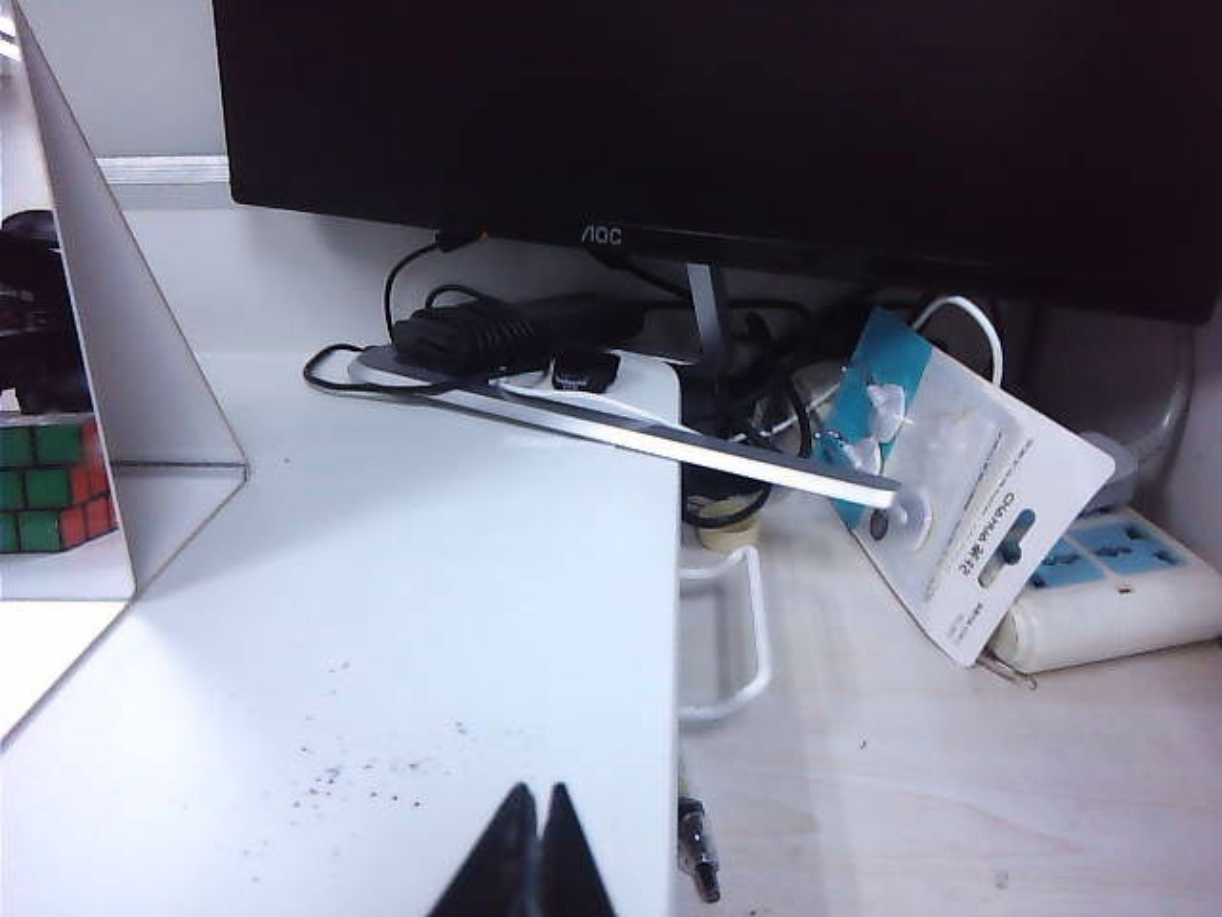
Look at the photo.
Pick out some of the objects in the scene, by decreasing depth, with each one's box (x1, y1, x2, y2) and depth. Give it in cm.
- black cable: [682, 483, 771, 529], 44.1 cm
- suction hook package: [823, 309, 1113, 667], 36.9 cm
- black AOC monitor: [214, 0, 1222, 323], 36.6 cm
- white power strip: [989, 508, 1222, 674], 35.9 cm
- rubik's cube: [0, 415, 116, 554], 31.6 cm

